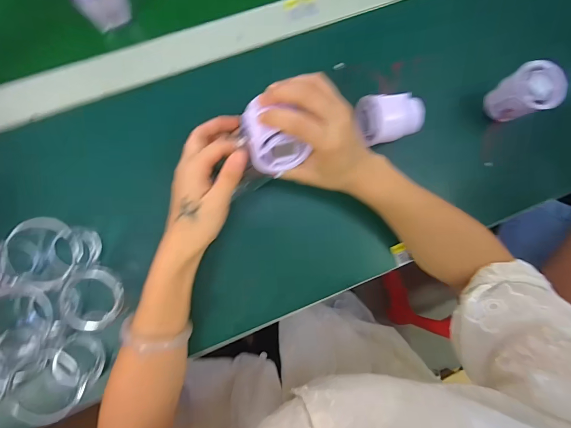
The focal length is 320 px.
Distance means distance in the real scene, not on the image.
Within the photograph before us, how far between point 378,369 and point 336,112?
35.3 cm

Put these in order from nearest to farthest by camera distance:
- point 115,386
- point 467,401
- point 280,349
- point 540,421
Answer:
1. point 540,421
2. point 467,401
3. point 115,386
4. point 280,349

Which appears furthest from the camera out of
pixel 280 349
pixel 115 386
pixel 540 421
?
pixel 280 349

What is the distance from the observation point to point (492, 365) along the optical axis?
0.892ft

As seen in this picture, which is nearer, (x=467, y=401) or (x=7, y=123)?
(x=467, y=401)

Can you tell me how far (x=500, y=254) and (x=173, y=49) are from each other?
0.414 metres

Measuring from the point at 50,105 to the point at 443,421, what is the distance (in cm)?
45.8

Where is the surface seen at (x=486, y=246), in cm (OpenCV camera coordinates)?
(21.1, 3.4, 33.8)

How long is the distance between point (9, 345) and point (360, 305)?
48.4cm

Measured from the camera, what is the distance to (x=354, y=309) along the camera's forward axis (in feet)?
1.785

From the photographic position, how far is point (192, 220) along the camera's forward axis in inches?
10.55

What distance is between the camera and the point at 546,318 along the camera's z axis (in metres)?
0.260

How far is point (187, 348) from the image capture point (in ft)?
1.059

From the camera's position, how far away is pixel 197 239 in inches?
10.75

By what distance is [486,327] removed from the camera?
290 mm

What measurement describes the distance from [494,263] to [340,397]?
0.205 metres

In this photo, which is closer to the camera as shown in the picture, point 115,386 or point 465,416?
point 465,416

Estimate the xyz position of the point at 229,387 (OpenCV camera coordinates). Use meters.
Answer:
(-0.078, 0.243, 0.435)

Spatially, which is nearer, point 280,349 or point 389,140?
point 389,140

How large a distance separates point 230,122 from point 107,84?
152mm

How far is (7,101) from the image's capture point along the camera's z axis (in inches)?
12.45

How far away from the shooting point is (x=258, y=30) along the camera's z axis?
37.0 cm

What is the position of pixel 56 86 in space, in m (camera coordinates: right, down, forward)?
(-0.236, -0.130, 0.325)
